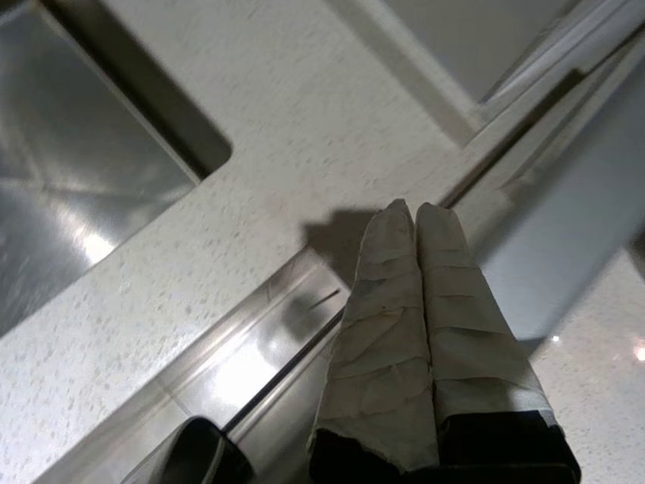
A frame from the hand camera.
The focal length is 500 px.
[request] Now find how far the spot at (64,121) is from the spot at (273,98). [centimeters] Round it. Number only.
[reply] 18
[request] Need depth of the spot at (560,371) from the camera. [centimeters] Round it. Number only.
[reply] 42
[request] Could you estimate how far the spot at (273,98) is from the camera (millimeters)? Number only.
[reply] 465
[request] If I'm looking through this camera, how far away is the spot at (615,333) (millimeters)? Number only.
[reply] 436
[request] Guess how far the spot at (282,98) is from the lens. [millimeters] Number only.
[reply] 465
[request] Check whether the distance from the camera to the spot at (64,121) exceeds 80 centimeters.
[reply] No
